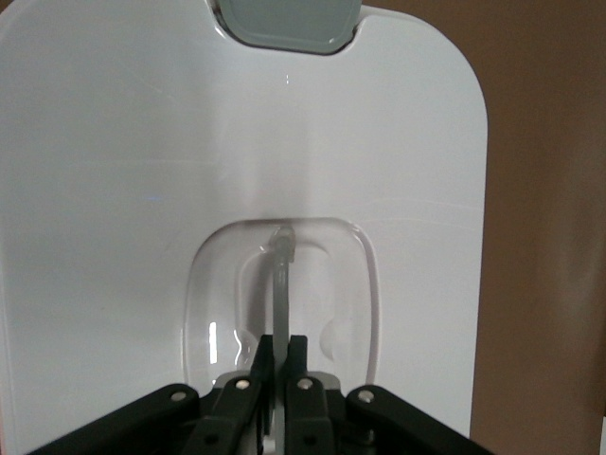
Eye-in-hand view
- I'd like to know which is nearer the camera: the point at 129,157 or the point at 512,342.
[A] the point at 512,342
[B] the point at 129,157
- B
- How much distance separates the camera from the point at 212,177?
[A] 3.7 cm
[B] 15.9 cm
[C] 7.6 cm
[D] 1.8 cm
- B
- camera to the point at 577,329 distance pls
[A] 14.3 cm
[B] 44.7 cm
[C] 25.3 cm
[D] 79.0 cm
- B
- how far apart the point at 512,342 and the point at 554,210
[A] 33.0 cm
[B] 15.9 cm
- B
- What's the camera depth reading for the point at 498,249?
[A] 73.5 cm
[B] 40.1 cm
[C] 134.5 cm
- B
- Compare the depth of the point at 401,191 and the point at 554,210. Which is farther?
[A] the point at 554,210
[B] the point at 401,191
- A
